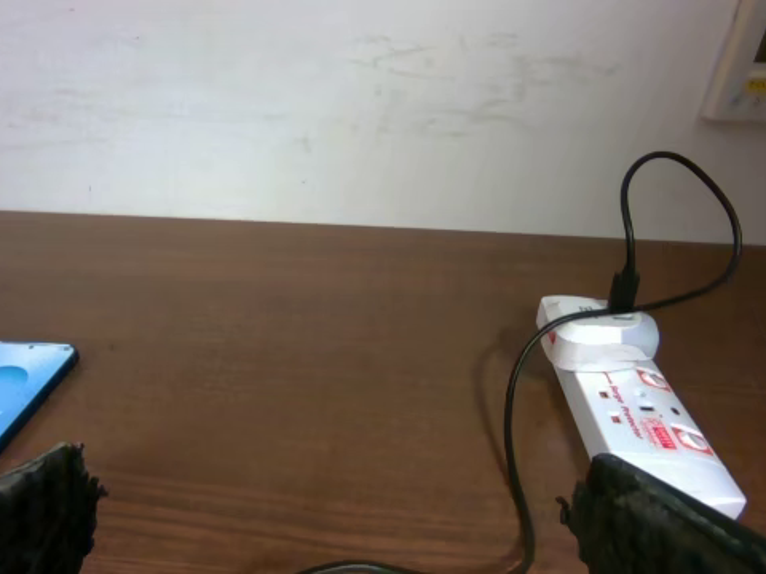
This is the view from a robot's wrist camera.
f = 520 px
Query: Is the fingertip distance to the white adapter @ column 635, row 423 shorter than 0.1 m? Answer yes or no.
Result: no
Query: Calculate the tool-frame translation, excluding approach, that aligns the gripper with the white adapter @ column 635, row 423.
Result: 0.175 m right and 0.130 m down
